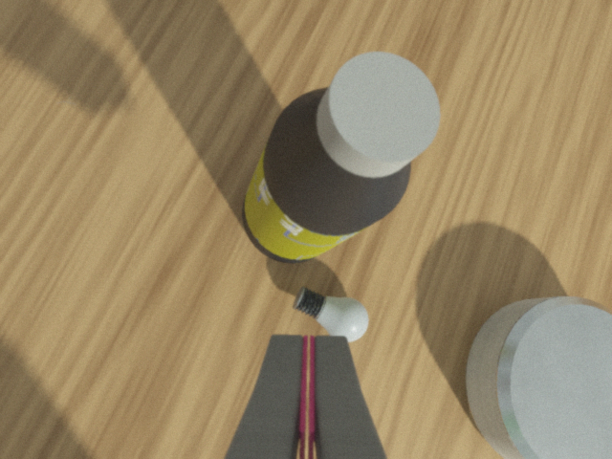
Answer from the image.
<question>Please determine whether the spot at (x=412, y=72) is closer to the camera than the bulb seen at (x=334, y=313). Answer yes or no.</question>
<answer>Yes.</answer>
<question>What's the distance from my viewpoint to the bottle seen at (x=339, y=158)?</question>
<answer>Approximately 13.3 cm.</answer>
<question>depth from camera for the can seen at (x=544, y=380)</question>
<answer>Approximately 22.5 cm.</answer>
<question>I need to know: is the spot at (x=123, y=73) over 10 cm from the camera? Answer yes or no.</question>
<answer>Yes.</answer>
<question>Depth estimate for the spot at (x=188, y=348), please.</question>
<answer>Approximately 22.8 cm.</answer>
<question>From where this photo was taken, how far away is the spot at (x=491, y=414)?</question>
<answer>Approximately 22.9 cm.</answer>
